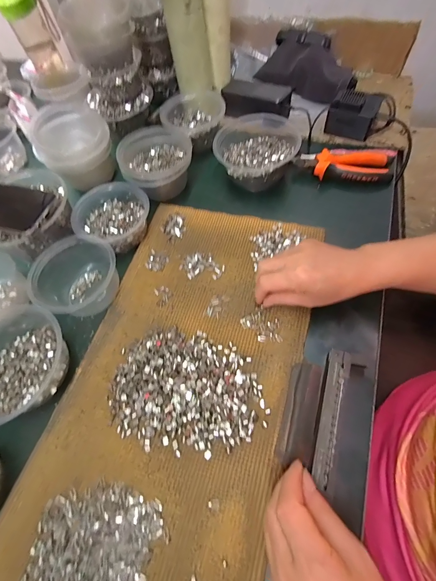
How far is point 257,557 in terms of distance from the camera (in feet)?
0.845

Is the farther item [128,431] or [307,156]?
[307,156]

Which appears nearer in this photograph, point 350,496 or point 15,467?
point 350,496

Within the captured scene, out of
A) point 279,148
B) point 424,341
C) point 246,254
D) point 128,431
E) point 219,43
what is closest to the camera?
point 128,431

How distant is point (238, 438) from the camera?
0.988 ft

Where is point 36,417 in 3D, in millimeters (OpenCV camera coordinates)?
(-223, 157, 354)

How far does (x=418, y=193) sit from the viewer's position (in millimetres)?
470

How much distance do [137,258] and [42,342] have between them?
17.0 cm

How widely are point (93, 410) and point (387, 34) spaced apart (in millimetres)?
806

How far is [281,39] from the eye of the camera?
1.895ft

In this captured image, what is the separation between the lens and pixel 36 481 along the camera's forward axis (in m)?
0.311

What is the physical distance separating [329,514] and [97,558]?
214 millimetres

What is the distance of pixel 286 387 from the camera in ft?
1.067

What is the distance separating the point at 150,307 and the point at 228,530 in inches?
10.12

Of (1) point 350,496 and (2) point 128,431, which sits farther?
(2) point 128,431

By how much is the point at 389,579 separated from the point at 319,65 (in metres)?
0.766

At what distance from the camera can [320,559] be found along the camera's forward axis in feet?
0.622

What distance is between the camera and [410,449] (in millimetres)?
310

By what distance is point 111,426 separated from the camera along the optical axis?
1.062 feet

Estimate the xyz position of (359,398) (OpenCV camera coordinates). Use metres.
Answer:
(0.155, 0.117, 0.314)

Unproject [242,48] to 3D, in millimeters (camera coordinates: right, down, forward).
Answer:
(55, -537, 639)

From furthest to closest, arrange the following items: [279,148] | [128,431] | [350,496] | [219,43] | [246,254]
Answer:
[219,43] → [279,148] → [246,254] → [128,431] → [350,496]

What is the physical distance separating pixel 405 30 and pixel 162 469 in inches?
31.94
